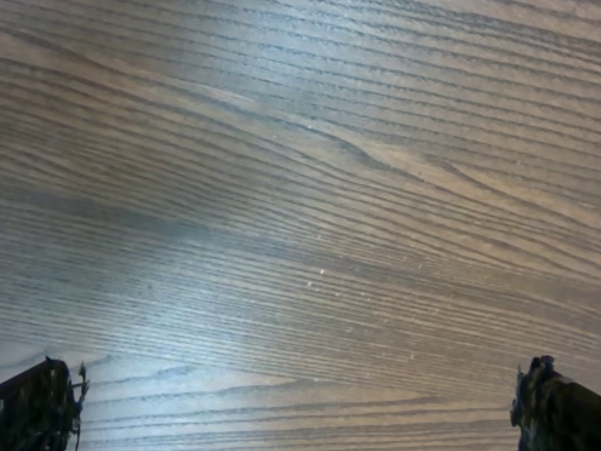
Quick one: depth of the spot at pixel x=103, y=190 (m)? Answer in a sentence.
From the viewpoint of this photo, the spot at pixel x=103, y=190 is 0.239 m away.
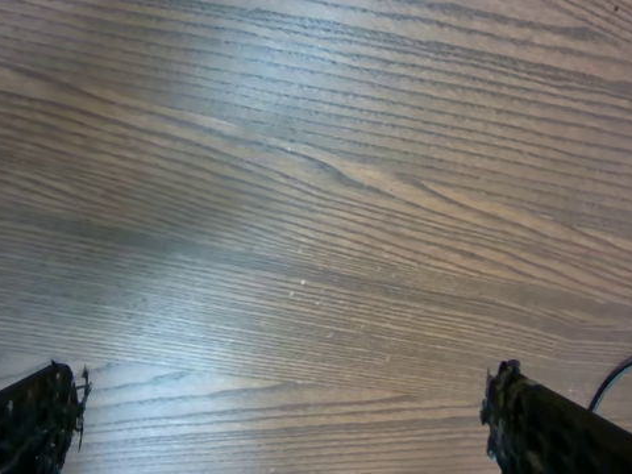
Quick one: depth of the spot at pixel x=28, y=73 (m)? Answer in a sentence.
From the viewpoint of this photo, the spot at pixel x=28, y=73 is 0.200 m away.
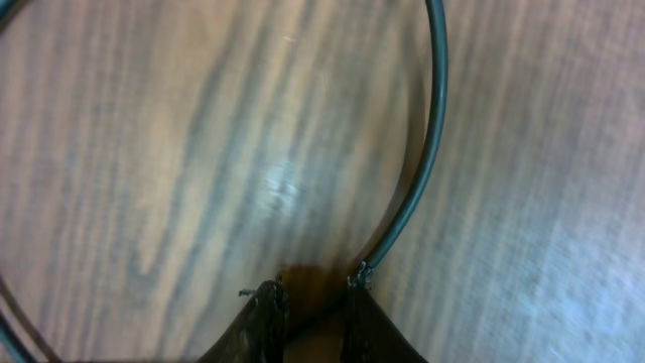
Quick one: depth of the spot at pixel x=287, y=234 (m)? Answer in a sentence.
From the viewpoint of this photo, the spot at pixel x=287, y=234 is 0.100 m away.
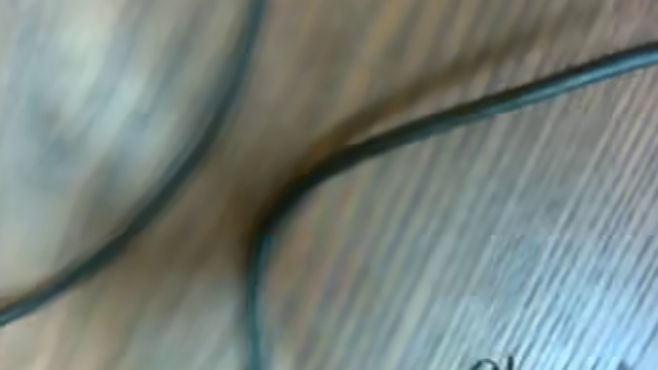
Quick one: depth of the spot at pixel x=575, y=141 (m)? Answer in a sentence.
From the viewpoint of this photo, the spot at pixel x=575, y=141 is 0.153 m away.
